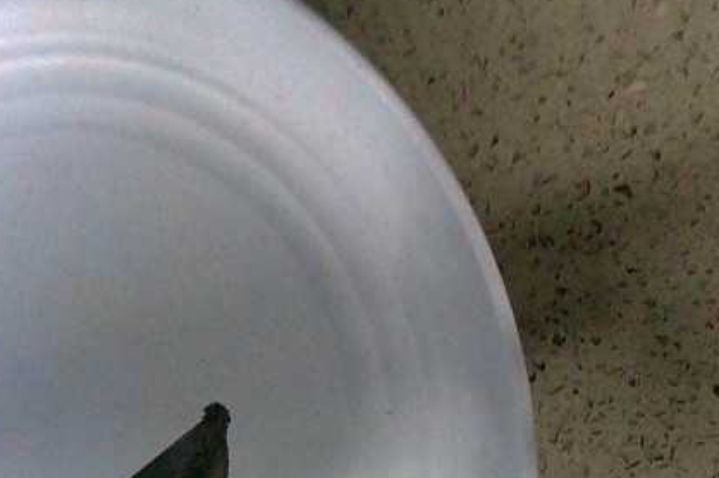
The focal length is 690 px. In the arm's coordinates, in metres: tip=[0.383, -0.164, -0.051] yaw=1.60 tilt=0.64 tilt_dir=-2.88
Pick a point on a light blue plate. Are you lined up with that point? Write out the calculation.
Light blue plate: at (159, 310)
Spot straight below the gripper: (481, 423)
Error right in the picture: about -0.072 m
Error up in the picture: about 0.021 m
Picture right, in the arm's axes = (cos(yaw), sin(yaw)) = (cos(1.60), sin(1.60)) = (-0.029, 1.000)
Picture up, in the arm's axes = (-sin(yaw), cos(yaw)) = (-1.000, -0.029)
Move = error right * picture right + error up * picture up = -0.072 * (-0.029, 1.000) + 0.021 * (-1.000, -0.029) = (-0.019, -0.073) m
Target = tip + move = (0.383, -0.164) + (-0.019, -0.073) = (0.364, -0.237) m
Length of the move = sqrt((-0.019)^2 + (-0.073)^2) = 0.075 m
Lined up (within 0.02 m)? 0.075 >= 0.02, so no
